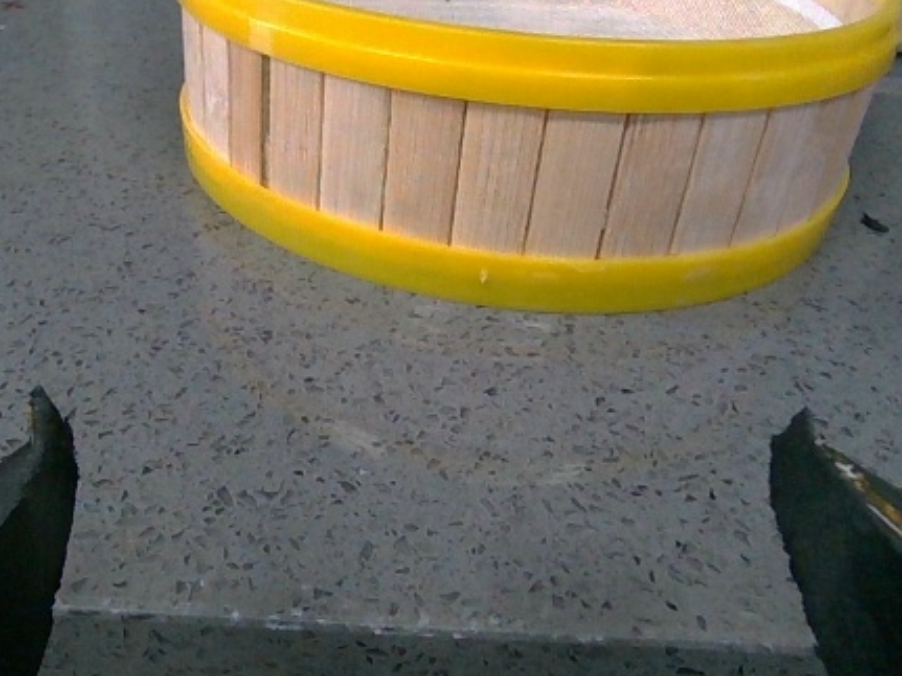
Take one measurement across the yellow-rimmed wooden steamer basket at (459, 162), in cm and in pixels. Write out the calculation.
Physical size: about 18.4 cm
Edge pixels: (185, 64), (853, 138)
Size in pixels = sqrt((853 - 185)^2 + (138 - 64)^2) = 672 px
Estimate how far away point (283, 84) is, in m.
0.207
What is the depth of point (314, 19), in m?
0.195
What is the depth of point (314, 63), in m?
0.197
